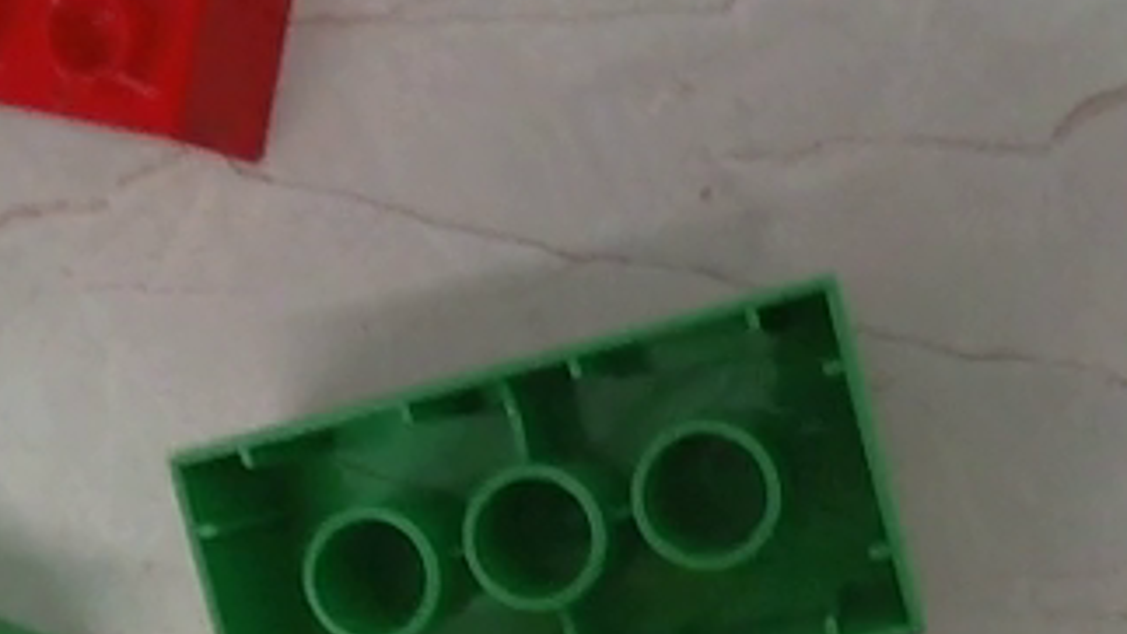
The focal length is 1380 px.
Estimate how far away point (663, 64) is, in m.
0.140
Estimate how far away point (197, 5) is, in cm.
12.8
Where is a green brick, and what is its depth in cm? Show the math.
Position in the image: (631, 513)
Edges: (214, 620), (876, 454)
Span in pixels = √((876 − 214)² + (620 − 454)²) = 682 px
Actual span ≈ 6.5 cm
Depth = focal length × actual span ÷ span in pixels = 1380 × 6.5 ÷ 682 = 13.2 cm
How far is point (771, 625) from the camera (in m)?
0.133
